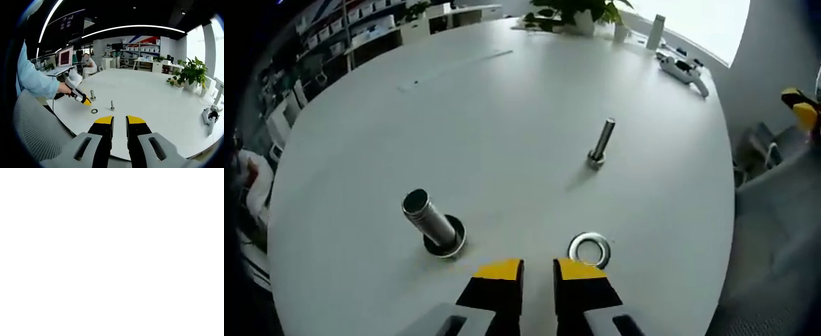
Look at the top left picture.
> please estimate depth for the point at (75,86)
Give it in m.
The point at (75,86) is at a depth of 0.295 m.
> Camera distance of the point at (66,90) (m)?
From the viewpoint of this photo, the point at (66,90) is 0.280 m away.
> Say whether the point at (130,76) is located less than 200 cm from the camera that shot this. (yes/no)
yes
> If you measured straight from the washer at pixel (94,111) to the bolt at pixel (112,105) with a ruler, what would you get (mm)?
The 3D distance between the washer at pixel (94,111) and the bolt at pixel (112,105) comes to 101 mm.
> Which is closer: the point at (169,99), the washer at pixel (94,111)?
In the depth comparison of the point at (169,99) and the washer at pixel (94,111), the closer one is the washer at pixel (94,111).
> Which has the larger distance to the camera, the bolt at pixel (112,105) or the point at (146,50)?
In this photo, of the bolt at pixel (112,105) and the point at (146,50), the more distant one is the point at (146,50).
